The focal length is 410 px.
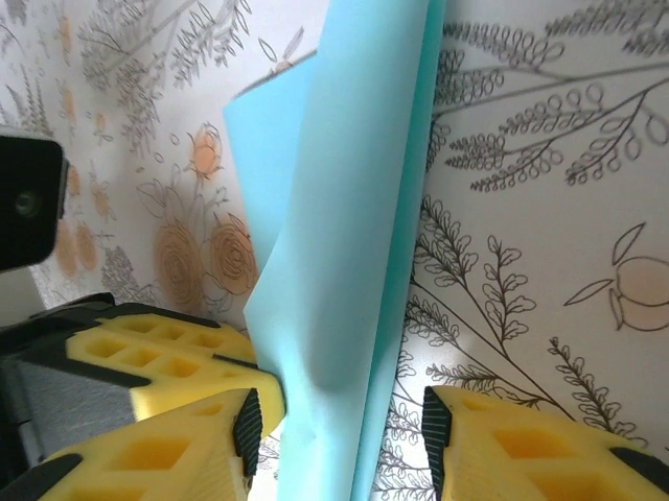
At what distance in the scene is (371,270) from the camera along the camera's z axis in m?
0.096

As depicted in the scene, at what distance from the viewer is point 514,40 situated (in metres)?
0.077

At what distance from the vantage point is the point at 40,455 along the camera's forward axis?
0.367ft

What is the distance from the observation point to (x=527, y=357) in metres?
0.086

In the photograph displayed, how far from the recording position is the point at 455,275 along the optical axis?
0.307 ft

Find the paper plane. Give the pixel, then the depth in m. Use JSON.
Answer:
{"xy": [335, 261], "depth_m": 0.098}

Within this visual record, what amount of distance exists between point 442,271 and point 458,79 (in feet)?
0.138

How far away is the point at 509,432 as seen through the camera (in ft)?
0.232

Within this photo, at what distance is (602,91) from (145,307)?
0.497 ft

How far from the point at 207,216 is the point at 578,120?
0.123 metres

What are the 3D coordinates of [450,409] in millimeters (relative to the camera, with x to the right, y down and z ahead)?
(21, 30, 77)

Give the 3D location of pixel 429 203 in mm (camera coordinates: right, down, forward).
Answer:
(21, -11, 95)

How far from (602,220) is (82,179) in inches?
9.81

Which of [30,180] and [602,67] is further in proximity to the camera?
[30,180]

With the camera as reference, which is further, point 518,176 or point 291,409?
point 291,409

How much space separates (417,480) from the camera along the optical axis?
111 millimetres

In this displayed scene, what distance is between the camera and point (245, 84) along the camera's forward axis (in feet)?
0.420
